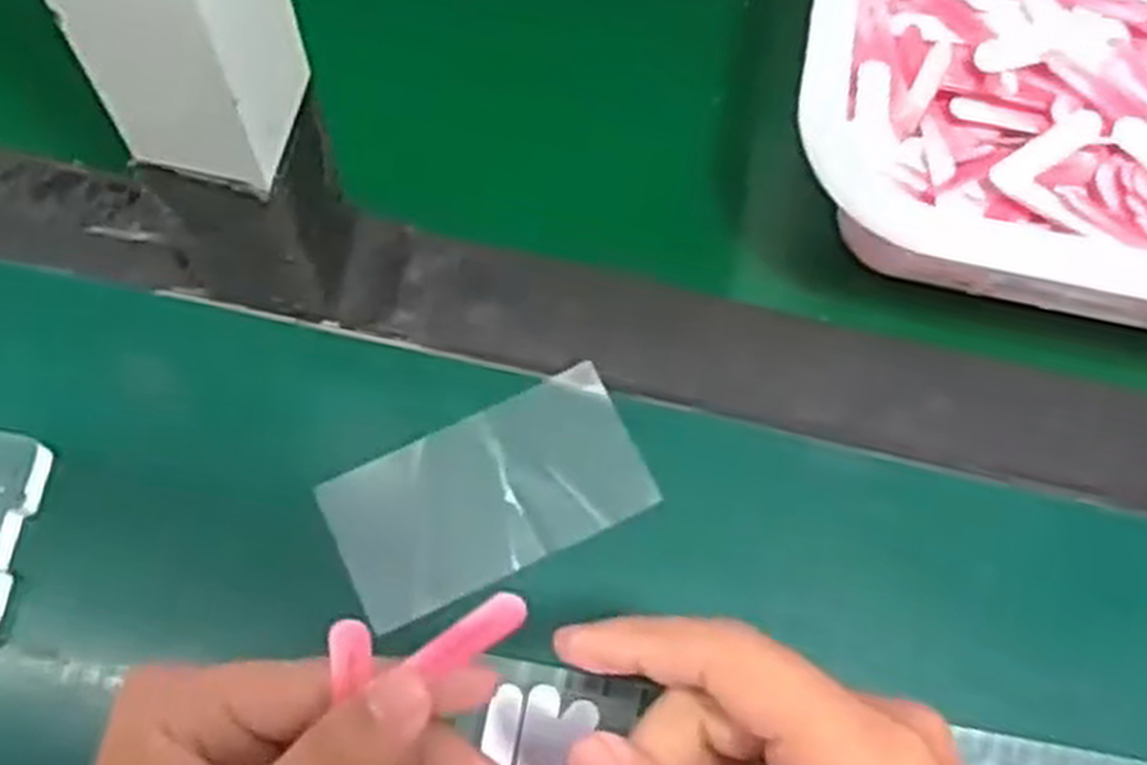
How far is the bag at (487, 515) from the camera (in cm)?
39.3
